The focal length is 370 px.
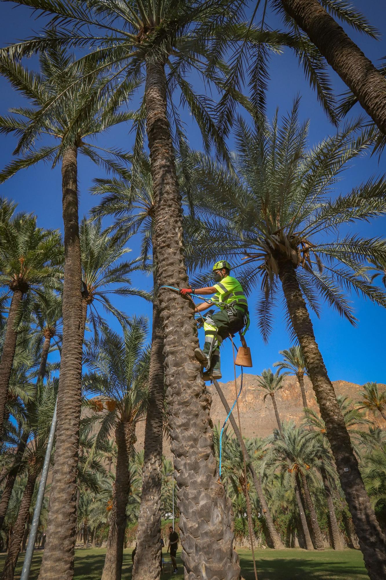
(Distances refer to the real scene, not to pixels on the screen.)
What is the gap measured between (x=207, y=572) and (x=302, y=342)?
7161 mm

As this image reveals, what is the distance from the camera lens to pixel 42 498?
20.2ft

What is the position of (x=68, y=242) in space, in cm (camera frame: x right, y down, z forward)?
(-342, -129, 1023)

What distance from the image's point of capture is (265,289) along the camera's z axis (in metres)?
12.4

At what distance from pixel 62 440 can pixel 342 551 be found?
92.7 ft

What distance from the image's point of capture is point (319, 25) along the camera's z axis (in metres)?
5.37

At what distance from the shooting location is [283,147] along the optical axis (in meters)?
10.3

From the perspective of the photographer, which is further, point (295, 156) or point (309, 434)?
point (309, 434)

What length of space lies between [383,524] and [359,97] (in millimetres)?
29261

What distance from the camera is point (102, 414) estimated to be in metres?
15.7

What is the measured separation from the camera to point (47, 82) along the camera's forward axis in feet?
37.5

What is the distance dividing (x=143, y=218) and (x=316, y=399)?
9619 mm

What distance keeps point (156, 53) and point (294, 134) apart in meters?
4.72

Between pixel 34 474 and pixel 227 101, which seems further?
pixel 34 474

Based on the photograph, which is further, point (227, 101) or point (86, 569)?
point (86, 569)

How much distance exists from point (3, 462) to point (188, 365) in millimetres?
26597

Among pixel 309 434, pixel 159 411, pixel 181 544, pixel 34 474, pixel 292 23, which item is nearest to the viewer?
pixel 181 544

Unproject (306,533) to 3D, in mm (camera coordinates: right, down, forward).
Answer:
(8856, 18991, 29109)

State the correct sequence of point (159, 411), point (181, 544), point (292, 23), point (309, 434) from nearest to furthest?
point (181, 544) → point (292, 23) → point (159, 411) → point (309, 434)

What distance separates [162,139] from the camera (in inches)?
234

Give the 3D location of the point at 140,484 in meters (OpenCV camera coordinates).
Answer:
(-5.20, 19.18, 36.72)

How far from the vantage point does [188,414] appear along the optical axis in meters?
3.75

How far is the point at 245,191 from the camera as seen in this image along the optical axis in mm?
10797
